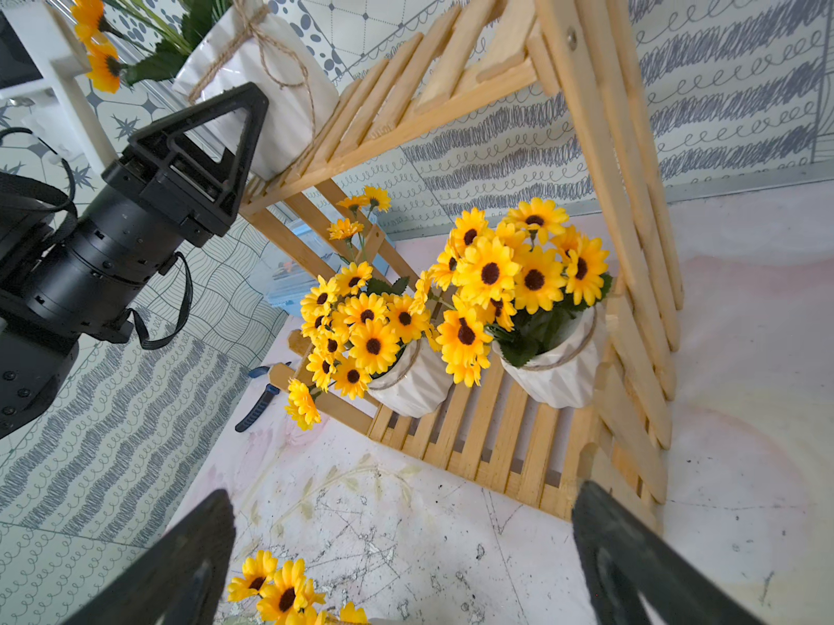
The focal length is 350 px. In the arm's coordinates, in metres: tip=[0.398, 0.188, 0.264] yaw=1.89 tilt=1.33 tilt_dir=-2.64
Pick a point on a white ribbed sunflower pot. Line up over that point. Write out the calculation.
White ribbed sunflower pot: at (554, 376)
Where the gripper would land: (610, 622)
Offset right in the picture ≈ 0.030 m, after correcting for the viewing angle (in raw pixels, the point is left of the landing spot)
Offset up in the picture ≈ 0.114 m
Picture right, in the arm's axes = (cos(yaw), sin(yaw)) = (cos(1.89), sin(1.89)) = (-0.314, 0.949)
Picture up, in the arm's axes = (-sin(yaw), cos(yaw)) = (-0.949, -0.314)
Move = offset right * picture right + offset up * picture up = 0.030 * (-0.314, 0.949) + 0.114 * (-0.949, -0.314) = (-0.118, -0.007) m
Goal = tip + move = (0.398, 0.188) + (-0.118, -0.007) = (0.280, 0.181) m
Length of the move = sqrt((-0.118)^2 + (-0.007)^2) = 0.118 m
Lined up before moving (within 0.02 m)? 0.118 >= 0.02, so no
